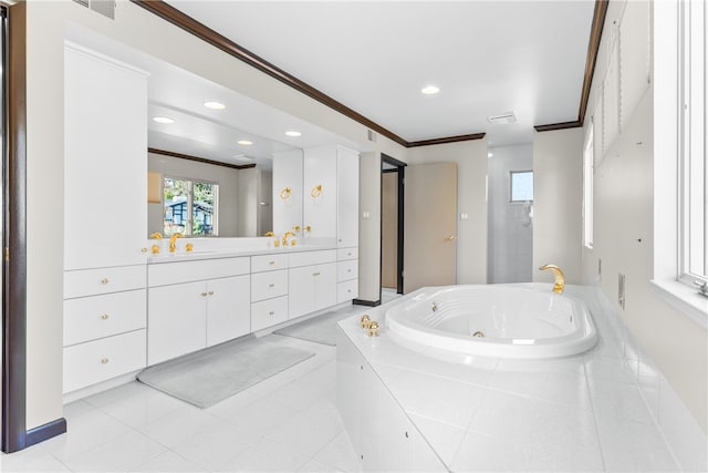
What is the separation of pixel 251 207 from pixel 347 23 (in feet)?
6.64

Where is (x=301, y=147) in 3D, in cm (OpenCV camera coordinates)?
(-63, -106, 435)

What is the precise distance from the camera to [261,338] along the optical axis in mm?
3238

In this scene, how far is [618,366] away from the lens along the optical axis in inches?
50.6

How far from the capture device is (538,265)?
15.0 ft

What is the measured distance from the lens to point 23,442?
1558mm

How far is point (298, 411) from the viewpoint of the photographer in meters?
1.92

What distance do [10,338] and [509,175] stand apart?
19.1 feet

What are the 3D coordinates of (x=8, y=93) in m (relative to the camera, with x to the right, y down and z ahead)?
(-1.45, -0.60, 1.52)

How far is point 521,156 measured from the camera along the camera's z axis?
558cm

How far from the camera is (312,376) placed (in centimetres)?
239

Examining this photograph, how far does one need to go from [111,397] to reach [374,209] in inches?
129

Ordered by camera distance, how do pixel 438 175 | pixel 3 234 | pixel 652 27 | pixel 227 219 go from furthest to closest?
pixel 438 175, pixel 227 219, pixel 3 234, pixel 652 27

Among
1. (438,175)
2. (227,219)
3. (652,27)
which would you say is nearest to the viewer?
(652,27)

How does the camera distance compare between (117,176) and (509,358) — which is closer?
(509,358)

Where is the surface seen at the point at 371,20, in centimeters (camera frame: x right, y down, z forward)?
(11, -134, 226)

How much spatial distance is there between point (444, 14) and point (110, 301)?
8.35 ft

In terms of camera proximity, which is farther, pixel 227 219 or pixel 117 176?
pixel 227 219

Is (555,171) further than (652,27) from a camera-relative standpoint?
Yes

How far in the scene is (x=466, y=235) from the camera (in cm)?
503

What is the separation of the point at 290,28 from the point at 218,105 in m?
0.85

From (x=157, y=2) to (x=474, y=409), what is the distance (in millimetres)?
2500

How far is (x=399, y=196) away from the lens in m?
5.41
